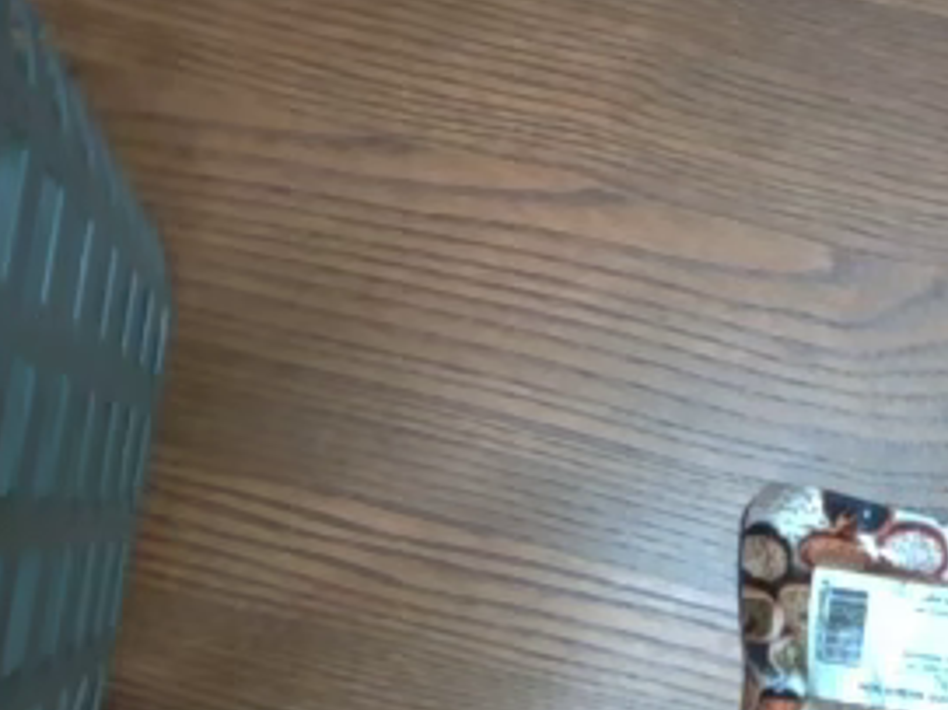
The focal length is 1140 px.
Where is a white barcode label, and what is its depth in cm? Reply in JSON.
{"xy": [890, 624], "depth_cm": 34.0}
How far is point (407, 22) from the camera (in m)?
0.388
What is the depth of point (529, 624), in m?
0.372
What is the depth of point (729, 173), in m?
0.386
